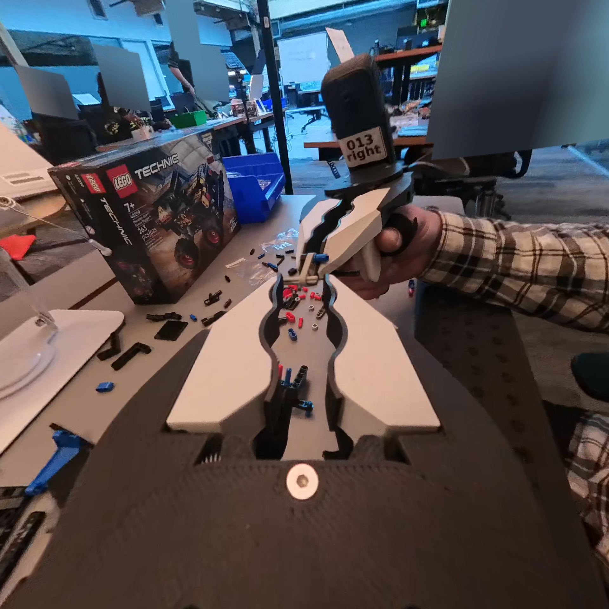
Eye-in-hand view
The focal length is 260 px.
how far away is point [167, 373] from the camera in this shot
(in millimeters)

77

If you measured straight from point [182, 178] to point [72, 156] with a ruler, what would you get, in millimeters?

3079

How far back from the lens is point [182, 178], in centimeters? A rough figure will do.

38

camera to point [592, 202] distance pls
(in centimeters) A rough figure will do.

196

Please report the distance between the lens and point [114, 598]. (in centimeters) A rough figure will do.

4

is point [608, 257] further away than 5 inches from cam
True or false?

True.

